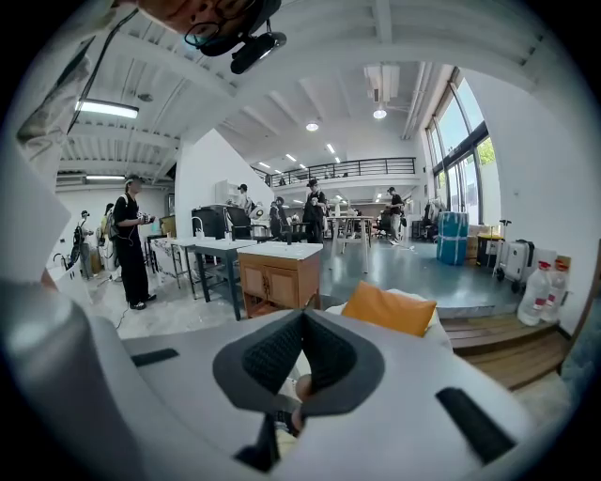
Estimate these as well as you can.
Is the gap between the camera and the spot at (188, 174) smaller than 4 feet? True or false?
false
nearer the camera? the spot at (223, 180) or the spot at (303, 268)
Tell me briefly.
Pretty sure it's the spot at (303, 268).
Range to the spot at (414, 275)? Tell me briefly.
It's 5.4 feet away.
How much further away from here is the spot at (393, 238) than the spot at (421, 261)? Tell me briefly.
The spot at (393, 238) sits 6.5 feet further back.
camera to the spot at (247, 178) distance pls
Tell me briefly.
The spot at (247, 178) sits about 16.1 feet away.
